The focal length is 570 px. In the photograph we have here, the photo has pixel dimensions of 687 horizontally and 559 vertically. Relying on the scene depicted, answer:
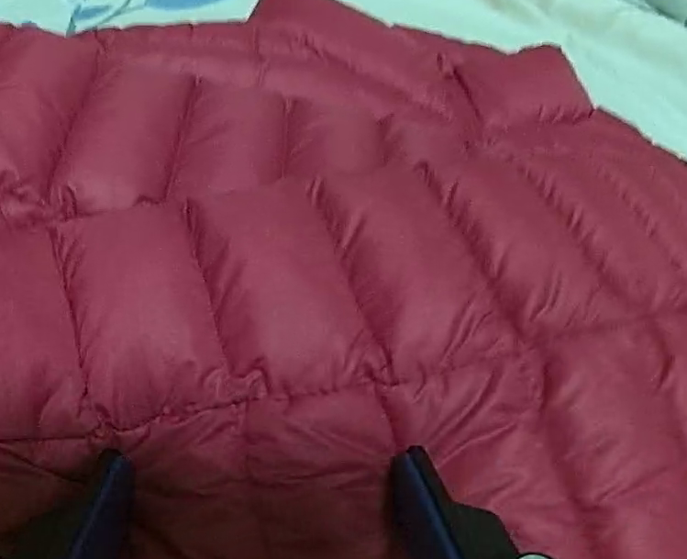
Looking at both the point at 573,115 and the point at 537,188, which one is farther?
the point at 573,115

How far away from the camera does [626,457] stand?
0.12 meters

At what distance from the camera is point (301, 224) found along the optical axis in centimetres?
13.0

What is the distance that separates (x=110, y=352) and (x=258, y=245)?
40 mm

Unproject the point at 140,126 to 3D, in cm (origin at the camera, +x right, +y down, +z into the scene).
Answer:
(-5.9, -4.6, 15.5)

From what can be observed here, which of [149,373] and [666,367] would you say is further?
[666,367]

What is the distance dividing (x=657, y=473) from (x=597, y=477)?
21mm

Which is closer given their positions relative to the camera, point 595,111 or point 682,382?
point 682,382

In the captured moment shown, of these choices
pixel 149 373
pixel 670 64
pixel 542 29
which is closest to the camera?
pixel 149 373

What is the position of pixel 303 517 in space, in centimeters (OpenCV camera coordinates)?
(-0.7, 4.4, 9.9)

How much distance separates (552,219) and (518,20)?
357mm

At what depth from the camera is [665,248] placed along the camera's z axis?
0.17 metres

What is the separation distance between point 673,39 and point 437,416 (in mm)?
596

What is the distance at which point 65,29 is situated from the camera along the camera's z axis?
0.27 metres

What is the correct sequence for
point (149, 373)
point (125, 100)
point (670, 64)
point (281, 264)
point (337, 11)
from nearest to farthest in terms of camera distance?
point (149, 373) < point (281, 264) < point (125, 100) < point (337, 11) < point (670, 64)

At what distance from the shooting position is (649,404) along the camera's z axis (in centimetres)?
12.9

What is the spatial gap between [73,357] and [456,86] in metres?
0.23

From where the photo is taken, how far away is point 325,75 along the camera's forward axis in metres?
0.23

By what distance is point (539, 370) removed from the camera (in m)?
0.12

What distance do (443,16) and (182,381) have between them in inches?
15.07

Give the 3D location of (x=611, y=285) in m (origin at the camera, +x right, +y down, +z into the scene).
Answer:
(0.076, 0.000, 0.147)

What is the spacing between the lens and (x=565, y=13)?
456 mm

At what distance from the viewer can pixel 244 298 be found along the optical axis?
114 millimetres
